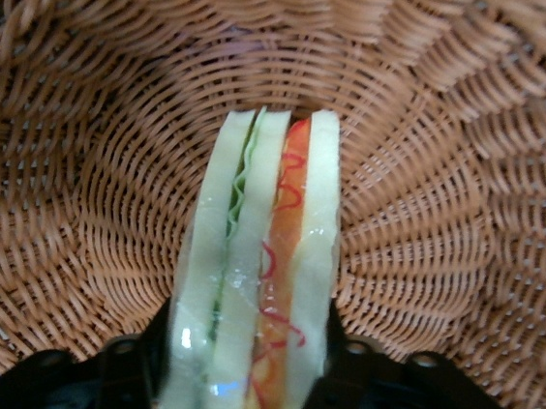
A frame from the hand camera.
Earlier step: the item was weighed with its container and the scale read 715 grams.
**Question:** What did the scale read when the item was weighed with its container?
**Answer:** The scale read 715 grams.

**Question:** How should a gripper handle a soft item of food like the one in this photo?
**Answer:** Grip it gently and evenly so that it isn't squashed and its wrapping doesn't tear.

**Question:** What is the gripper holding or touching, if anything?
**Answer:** It appears to be holding a wrapped sandwich between its two black fingers.

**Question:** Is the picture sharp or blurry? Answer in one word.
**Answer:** Blurry

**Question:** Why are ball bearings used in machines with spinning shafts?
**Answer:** They reduce friction so that the shaft can turn smoothly with less wear.

**Question:** I need the actual distance from the spot at pixel (x=307, y=71) to the sandwich @ (x=258, y=277), not the on-screen one. (Unit: millimeters) Use a full sentence.
**Answer:** Measured point to point, the spot at pixel (x=307, y=71) and the sandwich @ (x=258, y=277) are 92mm apart.

